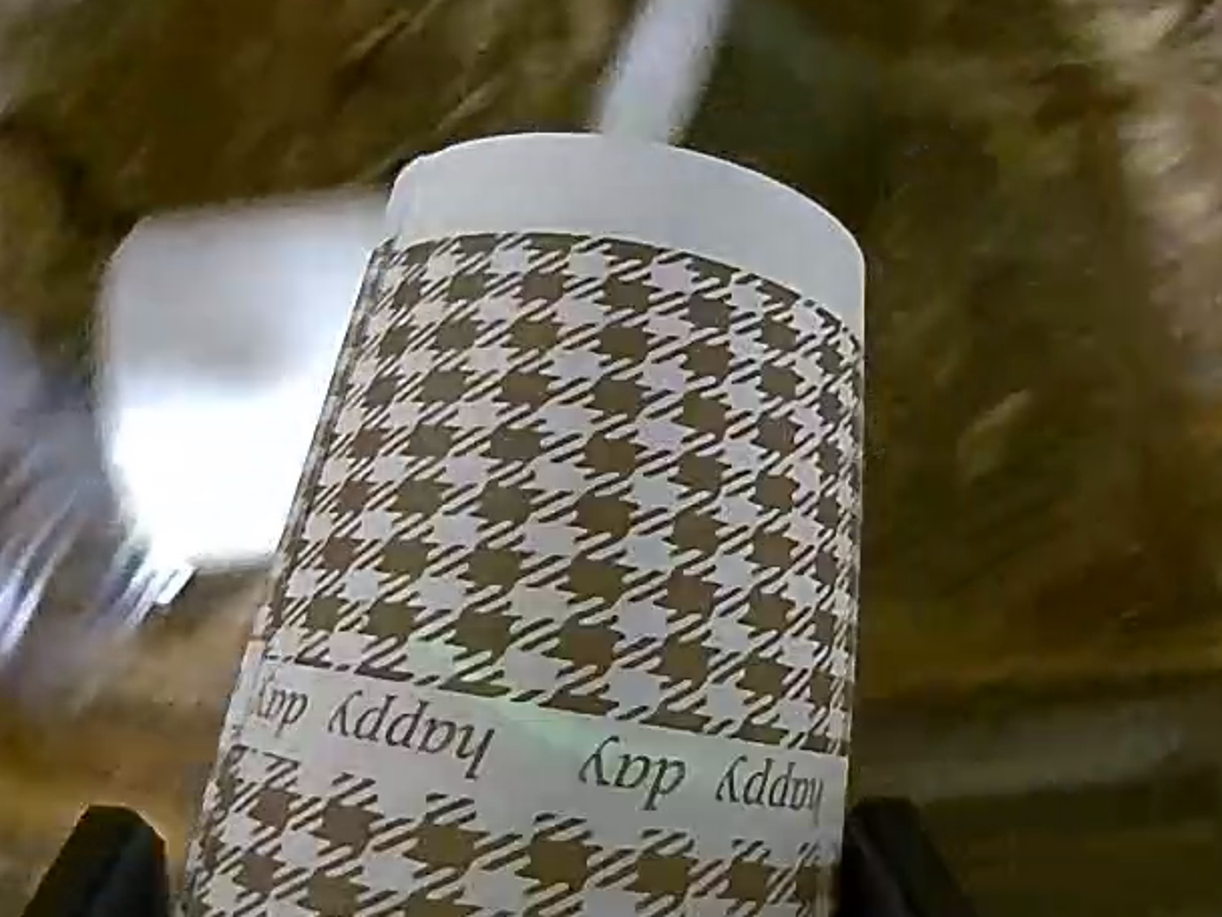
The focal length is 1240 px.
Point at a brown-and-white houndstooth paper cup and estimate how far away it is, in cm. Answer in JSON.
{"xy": [547, 712], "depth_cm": 9.1}
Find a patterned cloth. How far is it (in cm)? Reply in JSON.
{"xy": [1180, 29], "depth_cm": 25.8}
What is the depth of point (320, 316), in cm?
21.2
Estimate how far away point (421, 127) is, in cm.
28.6
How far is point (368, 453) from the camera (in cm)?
10.5
